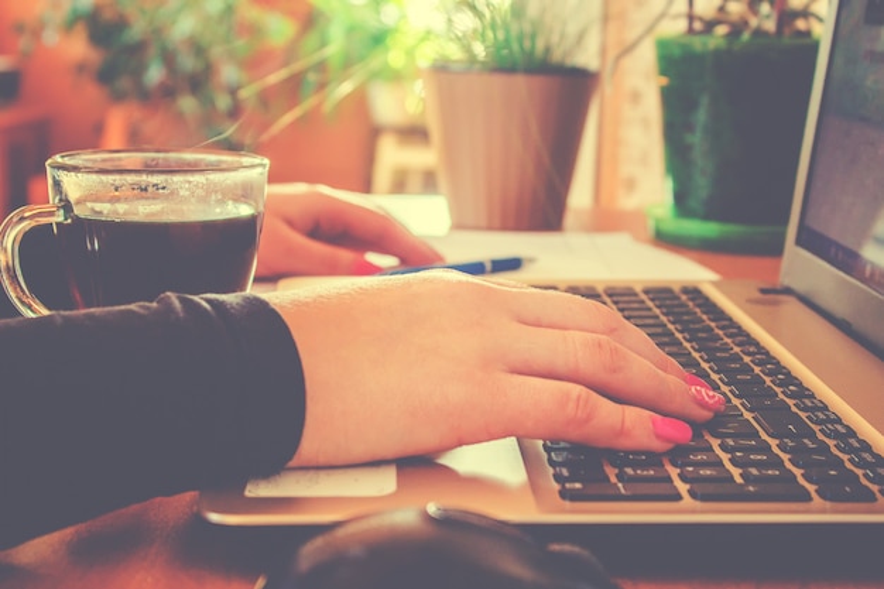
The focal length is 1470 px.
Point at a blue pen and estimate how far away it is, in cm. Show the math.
Pixel: (466, 266)
Opposite edges: (379, 273), (524, 262)
Apparent span = √((524 - 379)² + (273 - 262)²) = 145 px
Physical span ≈ 9.1 cm
Depth = focal length × physical span / apparent span = 1470 × 9.1 / 145 = 92.3 cm
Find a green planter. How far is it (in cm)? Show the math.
Pixel: (735, 125)
Opposite edges: (730, 223), (736, 40)
Apparent span = √((736 - 730)² + (223 - 40)²) = 183 px
Physical span ≈ 12.9 cm
Depth = focal length × physical span / apparent span = 1470 × 12.9 / 183 = 103.6 cm
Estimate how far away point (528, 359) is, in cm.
61.4
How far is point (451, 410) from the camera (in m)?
0.594
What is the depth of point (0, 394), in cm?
55.7
